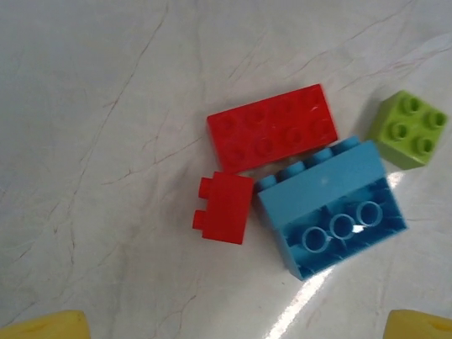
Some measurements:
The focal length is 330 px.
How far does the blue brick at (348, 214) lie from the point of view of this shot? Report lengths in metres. The blue brick at (348, 214) sits about 0.175 m away.
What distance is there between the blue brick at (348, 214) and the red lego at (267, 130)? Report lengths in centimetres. Around 6.2 cm, point to point.
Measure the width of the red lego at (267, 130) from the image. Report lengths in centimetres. Probably around 3.1 cm.
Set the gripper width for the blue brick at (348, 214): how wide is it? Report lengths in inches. I'd say 2.5 in.
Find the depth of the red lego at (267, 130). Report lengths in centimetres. Maybe 16.9 cm.
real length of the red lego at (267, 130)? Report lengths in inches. I make the red lego at (267, 130) about 2.5 in.
